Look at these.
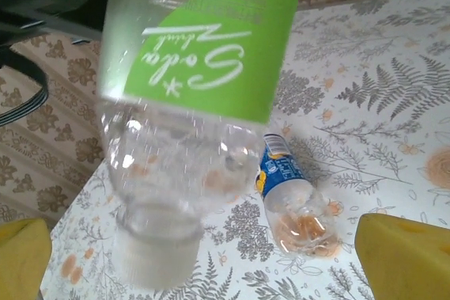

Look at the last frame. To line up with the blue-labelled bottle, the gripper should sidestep right.
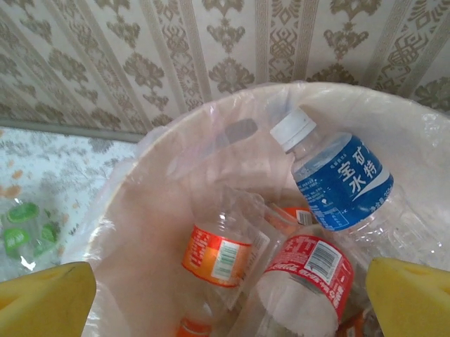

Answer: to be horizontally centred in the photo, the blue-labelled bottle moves left.
